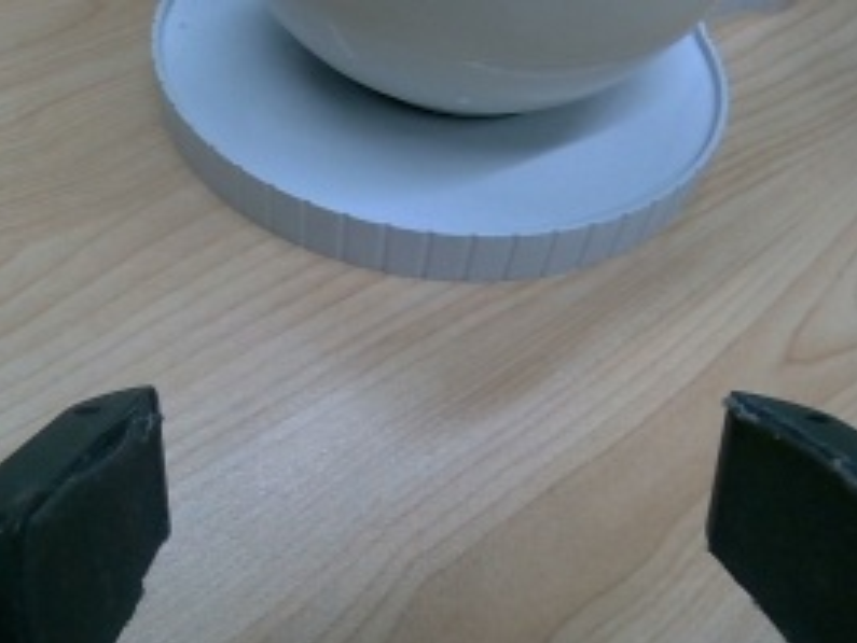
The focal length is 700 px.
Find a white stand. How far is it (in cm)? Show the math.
Pixel: (447, 179)
Edges: (169, 129), (705, 161)
Apparent size = √((705 - 169)² + (161 - 129)²) = 537 px
Actual size ≈ 14.3 cm
Distance = focal length × actual size / apparent size = 700 × 14.3 / 537 = 18.6 cm
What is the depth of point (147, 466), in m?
0.09
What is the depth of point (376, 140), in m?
0.18
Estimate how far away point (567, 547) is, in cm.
14.0
